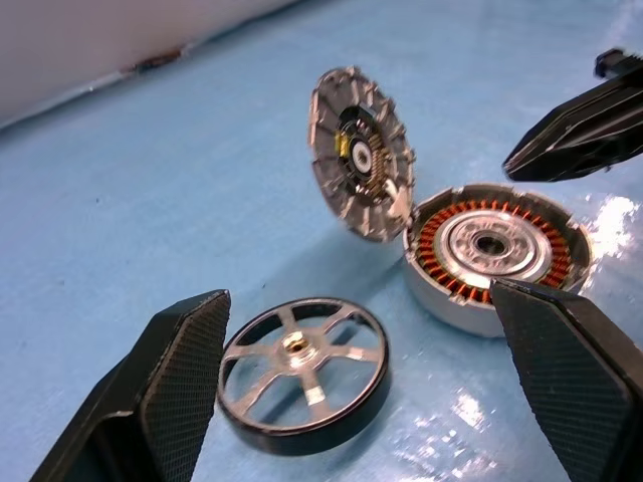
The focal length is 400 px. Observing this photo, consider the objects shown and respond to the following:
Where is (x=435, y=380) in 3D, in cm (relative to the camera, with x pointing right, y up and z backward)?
(5.8, -6.9, -20.1)

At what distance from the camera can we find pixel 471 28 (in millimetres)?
446

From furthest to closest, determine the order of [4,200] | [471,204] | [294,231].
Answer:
[4,200], [294,231], [471,204]

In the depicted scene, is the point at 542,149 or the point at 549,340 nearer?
the point at 549,340

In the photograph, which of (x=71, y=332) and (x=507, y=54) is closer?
(x=71, y=332)

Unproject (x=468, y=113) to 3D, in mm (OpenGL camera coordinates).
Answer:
(128, 115, -344)

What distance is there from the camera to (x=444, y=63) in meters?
0.40

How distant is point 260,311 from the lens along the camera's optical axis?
0.24 metres

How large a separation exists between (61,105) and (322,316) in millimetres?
424

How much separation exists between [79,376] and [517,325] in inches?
9.14

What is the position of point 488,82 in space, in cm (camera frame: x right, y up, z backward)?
(15.8, 15.5, -37.1)

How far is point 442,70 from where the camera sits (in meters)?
0.40

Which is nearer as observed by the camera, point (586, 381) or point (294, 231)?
point (586, 381)

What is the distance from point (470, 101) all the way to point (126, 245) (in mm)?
316

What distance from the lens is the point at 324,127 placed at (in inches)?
7.54

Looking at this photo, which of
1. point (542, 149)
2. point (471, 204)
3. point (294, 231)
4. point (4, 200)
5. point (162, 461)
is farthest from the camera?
point (4, 200)

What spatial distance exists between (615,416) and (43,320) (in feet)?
0.98

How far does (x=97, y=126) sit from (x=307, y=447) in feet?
1.29

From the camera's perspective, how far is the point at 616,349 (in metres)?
0.07

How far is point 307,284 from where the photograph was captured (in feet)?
0.82

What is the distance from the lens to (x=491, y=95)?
35.7 centimetres

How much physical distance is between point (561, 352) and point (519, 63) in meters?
0.40

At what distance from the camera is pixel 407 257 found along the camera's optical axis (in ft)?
0.71
